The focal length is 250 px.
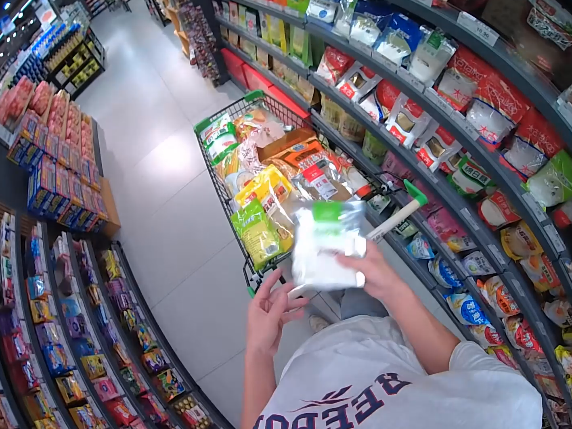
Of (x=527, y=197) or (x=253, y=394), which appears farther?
(x=527, y=197)

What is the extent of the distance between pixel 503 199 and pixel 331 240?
2.247 ft

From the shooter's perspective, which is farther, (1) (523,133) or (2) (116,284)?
(2) (116,284)

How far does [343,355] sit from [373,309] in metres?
0.236

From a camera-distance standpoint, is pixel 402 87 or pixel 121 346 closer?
pixel 402 87

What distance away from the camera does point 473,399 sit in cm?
13.6

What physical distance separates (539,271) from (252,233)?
1082 mm

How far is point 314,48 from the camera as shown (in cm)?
102.6

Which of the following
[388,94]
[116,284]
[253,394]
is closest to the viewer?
[253,394]

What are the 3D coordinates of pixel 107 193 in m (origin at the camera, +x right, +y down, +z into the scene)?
(-1.663, -0.213, 1.855)

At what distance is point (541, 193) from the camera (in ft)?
1.369

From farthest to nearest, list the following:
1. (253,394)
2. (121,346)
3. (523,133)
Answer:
1. (121,346)
2. (523,133)
3. (253,394)

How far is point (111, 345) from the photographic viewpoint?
1.009 metres

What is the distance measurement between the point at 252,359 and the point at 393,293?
0.902 feet

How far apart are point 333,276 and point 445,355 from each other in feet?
0.830

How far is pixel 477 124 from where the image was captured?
0.498 metres

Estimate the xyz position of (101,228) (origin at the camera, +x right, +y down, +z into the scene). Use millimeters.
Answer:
(-1477, 85, 1574)

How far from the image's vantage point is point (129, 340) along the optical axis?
1169 mm

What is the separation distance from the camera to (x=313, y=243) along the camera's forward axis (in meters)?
0.450

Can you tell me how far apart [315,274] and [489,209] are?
73.2 cm

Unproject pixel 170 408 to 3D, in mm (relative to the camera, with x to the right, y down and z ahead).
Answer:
(-715, 1087, 990)

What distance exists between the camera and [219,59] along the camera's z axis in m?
1.862

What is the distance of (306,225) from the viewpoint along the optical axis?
18.47 inches
